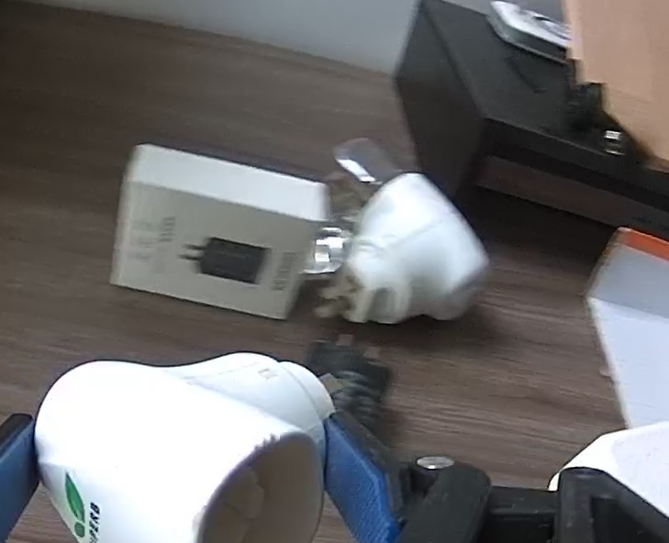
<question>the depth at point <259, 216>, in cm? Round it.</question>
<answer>26 centimeters</answer>
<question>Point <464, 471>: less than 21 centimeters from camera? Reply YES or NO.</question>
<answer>YES</answer>
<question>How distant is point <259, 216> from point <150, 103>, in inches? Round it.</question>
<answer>7 inches</answer>
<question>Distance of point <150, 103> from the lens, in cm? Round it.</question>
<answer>40 centimeters</answer>
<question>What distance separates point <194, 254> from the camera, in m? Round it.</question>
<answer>0.27 meters</answer>
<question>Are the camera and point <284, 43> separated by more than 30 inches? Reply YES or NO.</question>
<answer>NO</answer>
